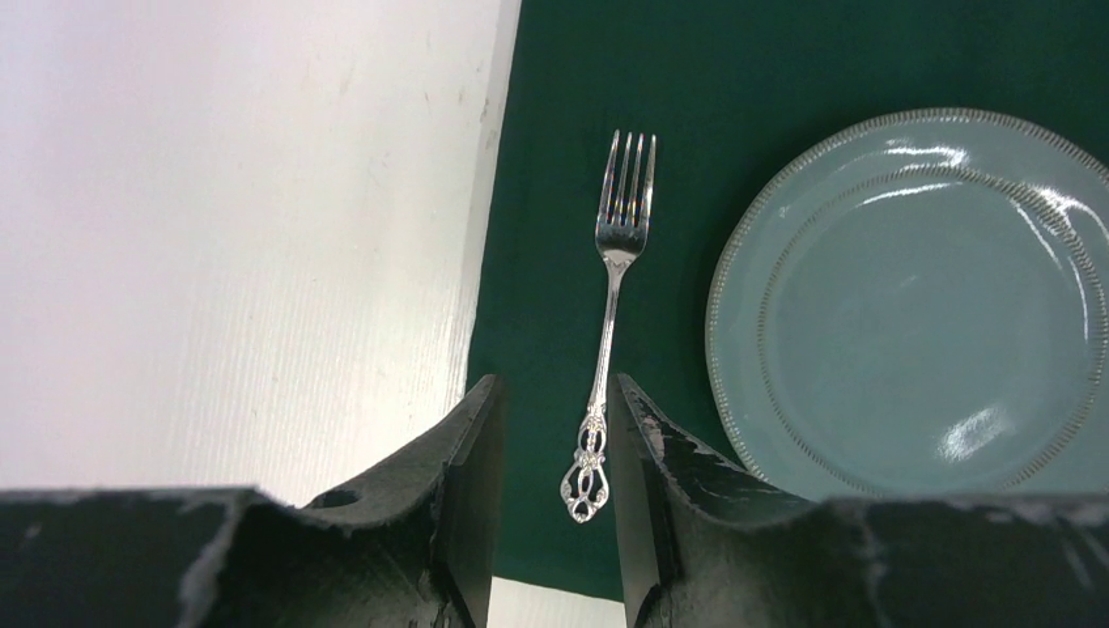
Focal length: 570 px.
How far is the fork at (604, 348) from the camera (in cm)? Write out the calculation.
True size: about 20.9 cm
Opposite edges: (580, 523), (635, 135)
Apparent size = sqrt((635 - 580)^2 + (523 - 135)^2) = 392 px
Distance = focal length * true size / apparent size = 570 * 20.9 / 392 = 30.4 cm
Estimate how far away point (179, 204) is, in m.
0.32
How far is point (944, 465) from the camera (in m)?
0.28
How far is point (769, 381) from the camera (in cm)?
28.8
